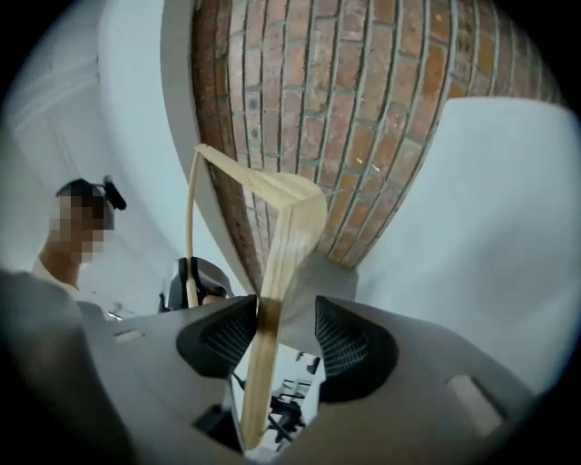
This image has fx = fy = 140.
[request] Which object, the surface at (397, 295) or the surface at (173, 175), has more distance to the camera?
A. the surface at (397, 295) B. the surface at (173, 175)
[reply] B. the surface at (173, 175)
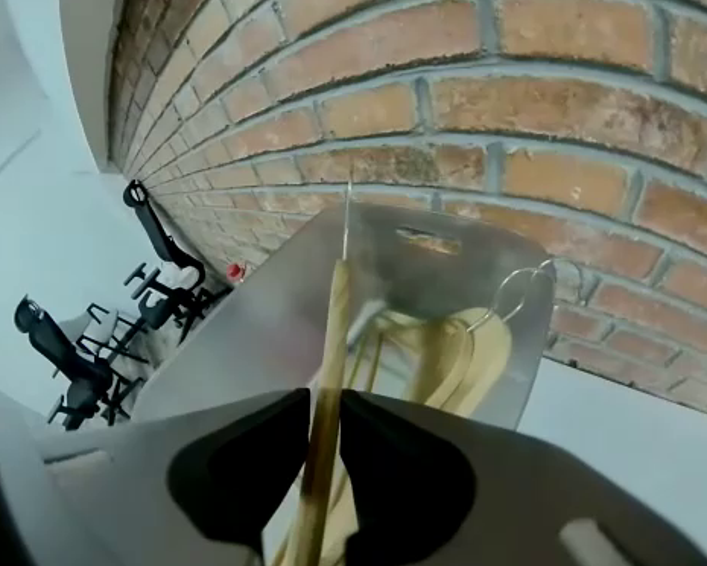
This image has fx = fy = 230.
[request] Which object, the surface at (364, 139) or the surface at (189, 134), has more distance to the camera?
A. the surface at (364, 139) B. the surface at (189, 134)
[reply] B. the surface at (189, 134)
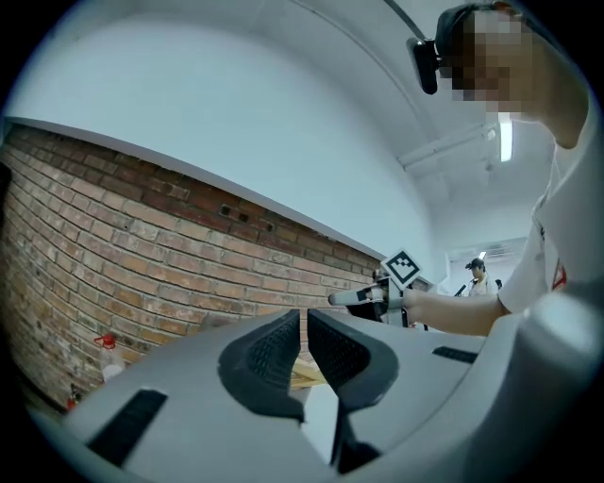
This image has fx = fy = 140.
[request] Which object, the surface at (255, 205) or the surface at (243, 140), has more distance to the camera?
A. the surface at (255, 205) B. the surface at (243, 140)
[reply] A. the surface at (255, 205)
